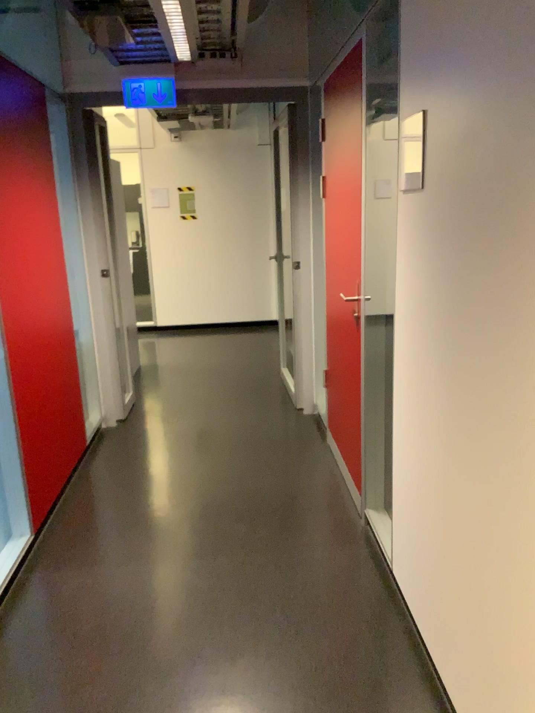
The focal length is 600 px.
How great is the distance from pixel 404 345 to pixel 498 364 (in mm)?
739

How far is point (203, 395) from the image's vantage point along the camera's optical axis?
4750mm

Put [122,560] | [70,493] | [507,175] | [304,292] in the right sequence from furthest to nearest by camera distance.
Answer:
[304,292] → [70,493] → [122,560] → [507,175]

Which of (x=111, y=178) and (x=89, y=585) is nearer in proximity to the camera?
(x=89, y=585)

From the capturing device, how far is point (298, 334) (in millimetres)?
4438

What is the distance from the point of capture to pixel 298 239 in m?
4.37

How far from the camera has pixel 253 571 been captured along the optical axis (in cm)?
245

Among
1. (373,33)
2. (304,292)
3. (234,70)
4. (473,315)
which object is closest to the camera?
(473,315)

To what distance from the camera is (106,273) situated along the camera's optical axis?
410cm

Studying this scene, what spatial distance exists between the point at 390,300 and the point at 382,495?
2.82ft

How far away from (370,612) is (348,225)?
5.20 ft

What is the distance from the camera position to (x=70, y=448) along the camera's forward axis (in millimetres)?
3256

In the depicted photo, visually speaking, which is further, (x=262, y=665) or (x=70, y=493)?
(x=70, y=493)

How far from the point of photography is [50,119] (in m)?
3.28

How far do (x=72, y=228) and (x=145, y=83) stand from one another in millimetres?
1020

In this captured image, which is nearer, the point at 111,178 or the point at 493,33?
the point at 493,33

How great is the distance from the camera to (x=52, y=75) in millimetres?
3633

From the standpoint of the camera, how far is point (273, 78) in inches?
145

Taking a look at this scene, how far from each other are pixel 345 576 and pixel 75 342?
2029mm

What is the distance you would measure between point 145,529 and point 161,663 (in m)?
0.87

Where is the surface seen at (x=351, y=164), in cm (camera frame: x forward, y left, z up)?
(252, -36, 78)

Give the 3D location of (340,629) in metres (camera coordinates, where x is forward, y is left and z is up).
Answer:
(2.09, -0.26, -0.99)

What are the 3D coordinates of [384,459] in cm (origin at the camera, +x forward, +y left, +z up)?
(255, -50, -47)
